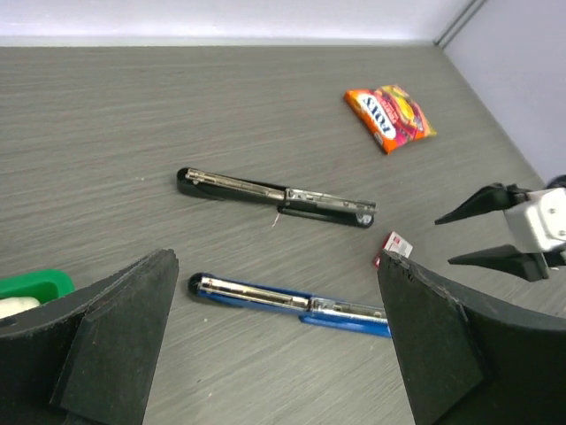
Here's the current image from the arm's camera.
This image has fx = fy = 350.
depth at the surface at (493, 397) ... 0.071 meters
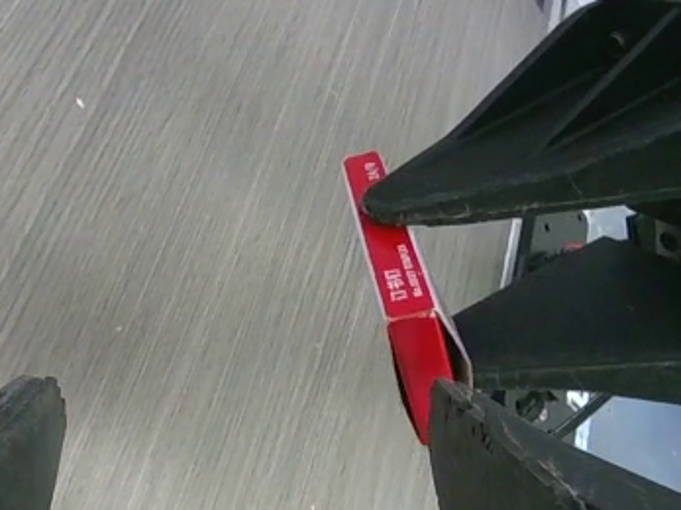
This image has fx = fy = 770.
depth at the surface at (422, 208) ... 0.170 meters
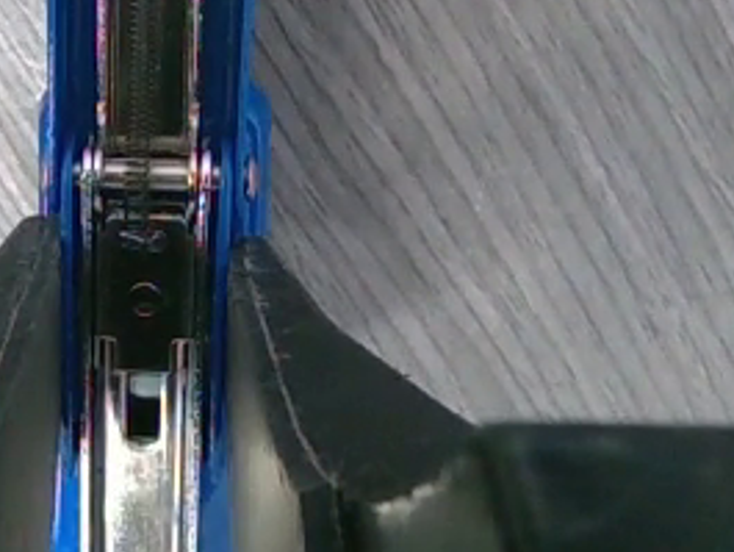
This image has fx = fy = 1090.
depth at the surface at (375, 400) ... 0.090 meters
